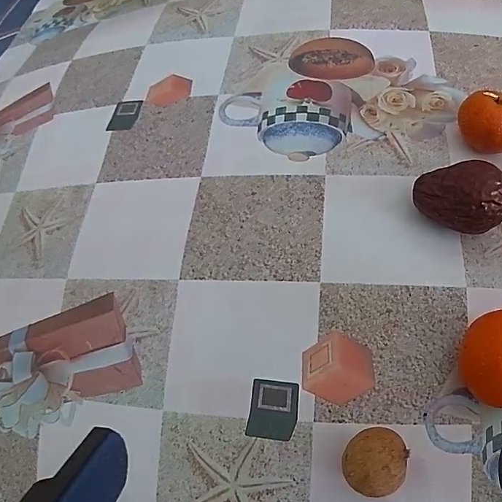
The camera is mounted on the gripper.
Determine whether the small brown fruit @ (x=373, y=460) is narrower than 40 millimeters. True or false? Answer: True
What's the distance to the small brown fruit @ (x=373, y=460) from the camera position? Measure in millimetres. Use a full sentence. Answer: The distance from the camera to the small brown fruit @ (x=373, y=460) is 145 millimeters.
